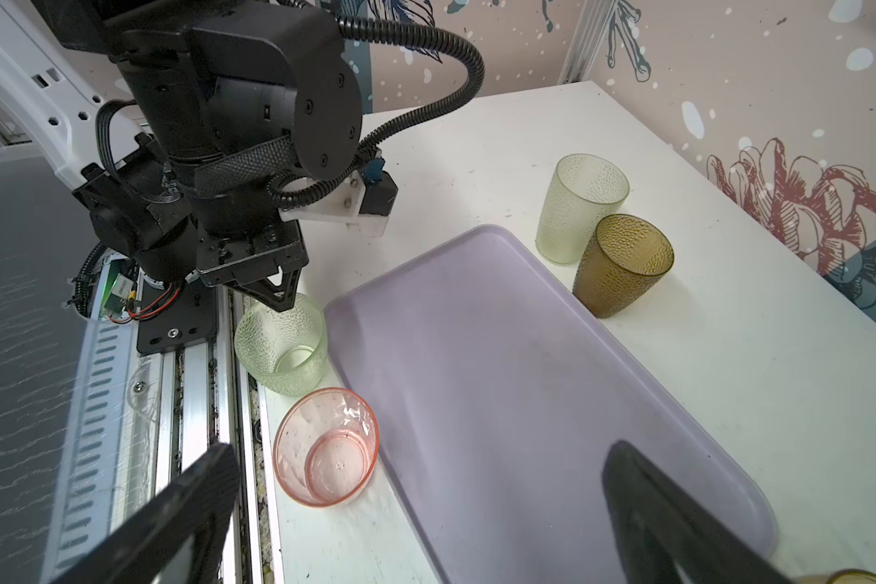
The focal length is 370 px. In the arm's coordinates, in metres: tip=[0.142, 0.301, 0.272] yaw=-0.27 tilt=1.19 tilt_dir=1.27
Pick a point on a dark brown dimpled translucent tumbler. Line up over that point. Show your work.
Dark brown dimpled translucent tumbler: pixel (616, 288)
Where the gripper would land: (395, 552)
Error right in the picture: about 0.215 m
Error up in the picture: about 0.191 m
Picture right, in the arm's axes = (cos(yaw), sin(yaw)) = (cos(-0.27), sin(-0.27)) = (0.964, -0.267)
Picture up, in the arm's axes = (-sin(yaw), cos(yaw)) = (0.267, 0.964)
Move = error right * picture right + error up * picture up = 0.215 * (0.964, -0.267) + 0.191 * (0.267, 0.964) = (0.258, 0.127) m
New position = tip + move = (0.142, 0.301) + (0.258, 0.127) = (0.400, 0.428) m
Distance to move = sqrt(0.258^2 + 0.127^2) = 0.288 m
Lined up to begin with (within 0.02 m)? 0.288 >= 0.02, so no
